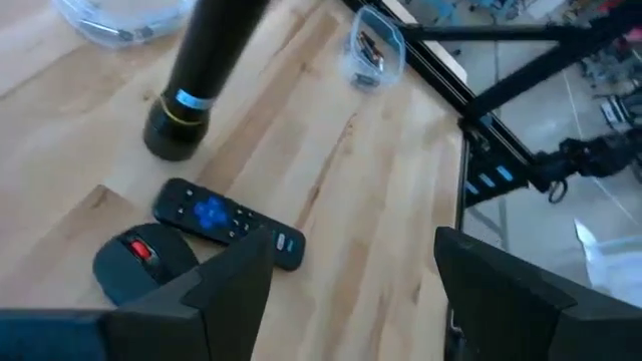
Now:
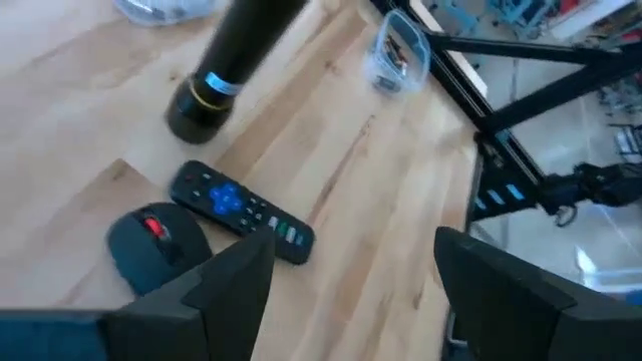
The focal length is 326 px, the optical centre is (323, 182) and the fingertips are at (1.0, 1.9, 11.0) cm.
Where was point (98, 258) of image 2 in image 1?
[87, 285]
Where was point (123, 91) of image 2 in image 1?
[96, 117]
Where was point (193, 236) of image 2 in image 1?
[181, 254]
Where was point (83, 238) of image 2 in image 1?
[69, 266]
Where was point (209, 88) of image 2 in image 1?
[181, 105]
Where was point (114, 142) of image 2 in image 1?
[92, 168]
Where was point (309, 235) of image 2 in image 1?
[300, 240]
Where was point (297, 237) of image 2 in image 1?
[287, 243]
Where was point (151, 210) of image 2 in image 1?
[136, 232]
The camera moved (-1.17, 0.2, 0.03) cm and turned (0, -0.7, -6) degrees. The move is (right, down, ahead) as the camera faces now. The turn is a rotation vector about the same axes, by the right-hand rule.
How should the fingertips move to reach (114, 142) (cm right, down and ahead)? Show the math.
Same point in image 1: (92, 168)
Lens distortion: small, but the shift is too small to rely on once the turn is undone
Estimated depth ≈ 25.7 cm
Right of the camera = (x - centre x) × depth / focal length = (114 - 323) × 25.7 / 326 = -16.5 cm
Down from the camera = (y - centre y) × depth / focal length = (142 - 182) × 25.7 / 326 = -3.2 cm
From the fingertips = (right, down, depth) - fingertips = (-16.5, -3.2, 25.7) - (1.0, 1.9, 11.0) = (-17.5, -5.1, 14.7) cm
Between the fingers? no
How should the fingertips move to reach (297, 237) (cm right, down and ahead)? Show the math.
Same point in image 1: (287, 243)
Lens distortion: small
With the camera's turn undone = (287, 243) rotated by (0, 0.7, 6) degrees = (285, 239)
Shift in x = 285 - 297 = -12 px
Pixels from centre = 285 - 323 = -38 px
Depth = (focal length × move right - pixels from centre × move ahead) / shift = (326 × (-1.17) - (-38) × 0.03) / (-12) = (-381.42 - (-1.14)) / (-12) = -380.28 / (-12) = 31.7 cm
Right of the camera = (x - centre x) × depth / focal length = (297 - 323) × 31.7 / 326 = -2.5 cm
Down from the camera = (y - centre y) × depth / focal length = (237 - 182) × 31.7 / 326 = 5.3 cm
From the fingertips = (right, down, depth) - fingertips = (-2.5, 5.3, 31.7) - (1.0, 1.9, 11.0) = (-3.5, 3.4, 20.7) cm
Between the fingers? no
